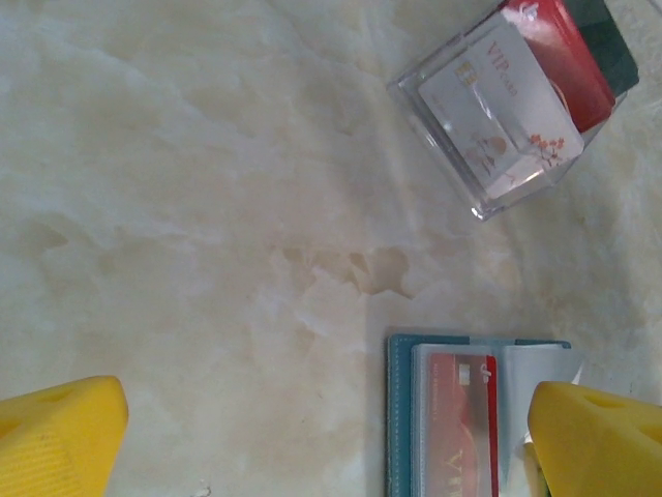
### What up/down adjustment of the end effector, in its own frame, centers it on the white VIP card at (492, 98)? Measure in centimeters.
Up: 4.9 centimeters

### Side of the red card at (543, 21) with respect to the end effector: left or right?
Right

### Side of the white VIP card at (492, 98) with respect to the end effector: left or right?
Right

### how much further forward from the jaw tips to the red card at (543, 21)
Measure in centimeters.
About 19.3 centimeters

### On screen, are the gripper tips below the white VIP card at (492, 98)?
Yes

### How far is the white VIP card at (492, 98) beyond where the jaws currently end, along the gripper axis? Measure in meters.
About 0.180 meters

